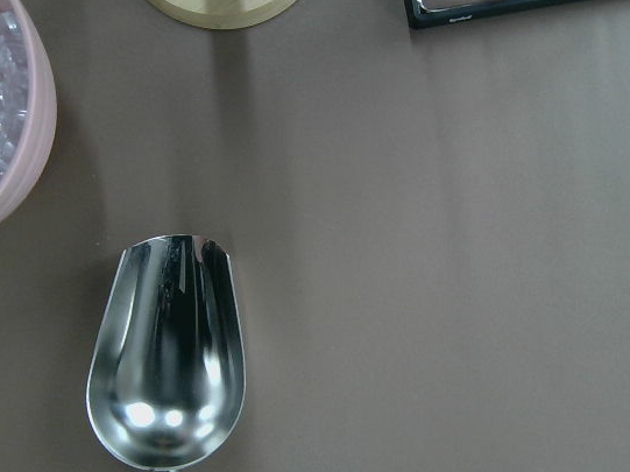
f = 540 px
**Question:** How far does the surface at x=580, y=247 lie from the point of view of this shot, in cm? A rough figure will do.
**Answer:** Its depth is about 39 cm.

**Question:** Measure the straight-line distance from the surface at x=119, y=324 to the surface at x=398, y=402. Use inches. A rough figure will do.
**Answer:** roughly 8 in

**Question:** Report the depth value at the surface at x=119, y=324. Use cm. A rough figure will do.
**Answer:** Around 35 cm.

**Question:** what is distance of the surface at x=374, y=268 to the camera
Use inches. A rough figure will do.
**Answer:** Somewhere near 15 in.

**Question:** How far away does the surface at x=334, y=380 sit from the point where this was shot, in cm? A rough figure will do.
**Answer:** That's 38 cm.

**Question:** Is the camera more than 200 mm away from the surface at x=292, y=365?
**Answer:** Yep

